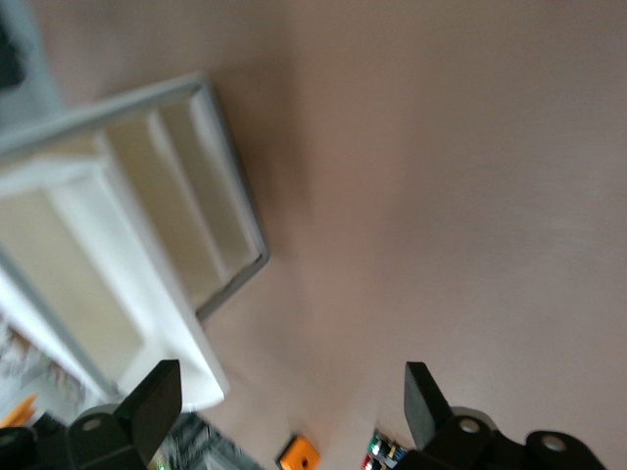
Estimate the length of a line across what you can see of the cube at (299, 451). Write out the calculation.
Physical size ≈ 9.0 cm
Edge pixels: (281, 451), (317, 451)
Apparent size = 317 - 281 = 36 px
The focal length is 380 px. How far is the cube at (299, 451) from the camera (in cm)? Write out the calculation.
Depth = focal length * physical size / apparent size = 380 * 9.0 / 36 = 95.0 cm
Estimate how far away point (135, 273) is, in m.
0.39
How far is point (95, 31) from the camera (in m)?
0.55
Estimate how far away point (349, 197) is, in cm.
44.4
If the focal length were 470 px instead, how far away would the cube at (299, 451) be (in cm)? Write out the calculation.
Depth = focal length * physical size / apparent size = 470 * 9.0 / 36 = 117.5 cm
